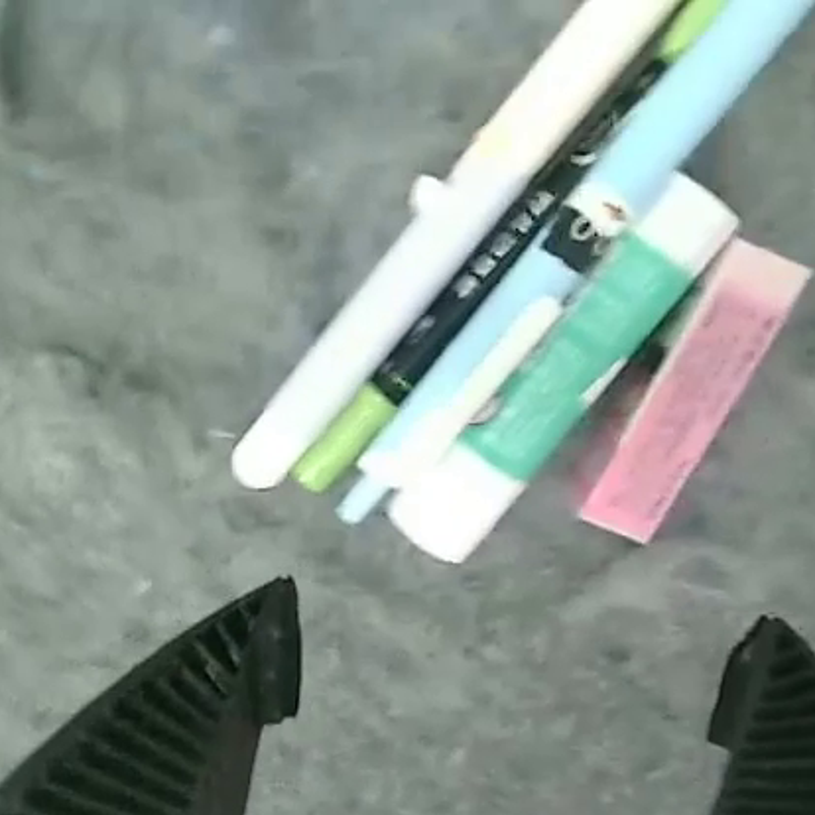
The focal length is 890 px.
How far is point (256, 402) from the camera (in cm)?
18.2
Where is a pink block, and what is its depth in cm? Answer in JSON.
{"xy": [662, 422], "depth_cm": 17.0}
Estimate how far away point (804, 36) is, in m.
0.157
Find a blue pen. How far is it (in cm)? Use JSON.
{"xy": [670, 123], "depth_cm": 15.3}
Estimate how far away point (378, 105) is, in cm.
16.1
